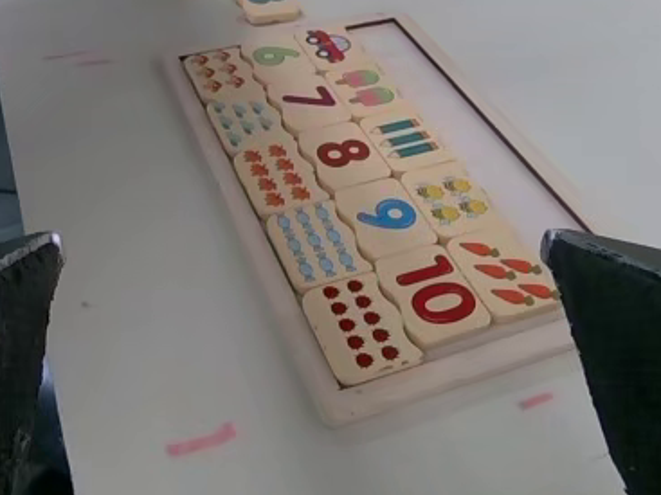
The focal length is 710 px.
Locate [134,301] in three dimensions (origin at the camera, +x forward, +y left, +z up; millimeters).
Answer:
(224, 64, -18)

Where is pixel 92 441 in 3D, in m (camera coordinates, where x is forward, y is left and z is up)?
(0.192, 0.067, -0.055)

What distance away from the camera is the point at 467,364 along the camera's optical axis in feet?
0.725

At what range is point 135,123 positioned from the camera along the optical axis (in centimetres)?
28.4

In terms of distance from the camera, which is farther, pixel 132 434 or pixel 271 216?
pixel 271 216

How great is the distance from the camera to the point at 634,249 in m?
0.093

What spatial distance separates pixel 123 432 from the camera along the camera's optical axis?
195mm

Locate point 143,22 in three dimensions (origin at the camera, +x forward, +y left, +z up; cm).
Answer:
(34.0, 9.4, 11.3)

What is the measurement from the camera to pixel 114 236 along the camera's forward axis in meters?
0.242

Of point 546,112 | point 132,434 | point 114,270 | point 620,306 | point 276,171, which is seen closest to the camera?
point 620,306

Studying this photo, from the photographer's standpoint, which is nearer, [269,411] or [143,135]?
[269,411]

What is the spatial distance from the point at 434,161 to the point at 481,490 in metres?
0.130

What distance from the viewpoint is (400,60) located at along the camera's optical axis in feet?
1.084

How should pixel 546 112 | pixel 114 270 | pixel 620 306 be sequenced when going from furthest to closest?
pixel 546 112 > pixel 114 270 > pixel 620 306

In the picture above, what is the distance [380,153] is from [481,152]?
0.041m

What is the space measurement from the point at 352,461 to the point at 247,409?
0.033m

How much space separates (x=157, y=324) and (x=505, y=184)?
14.3cm

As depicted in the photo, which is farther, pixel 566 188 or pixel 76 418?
pixel 566 188

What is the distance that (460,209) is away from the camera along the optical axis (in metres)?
0.264

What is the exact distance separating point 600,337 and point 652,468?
0.017m

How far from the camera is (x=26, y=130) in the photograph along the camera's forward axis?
27.6 centimetres

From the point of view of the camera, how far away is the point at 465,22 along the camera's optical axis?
0.358 meters
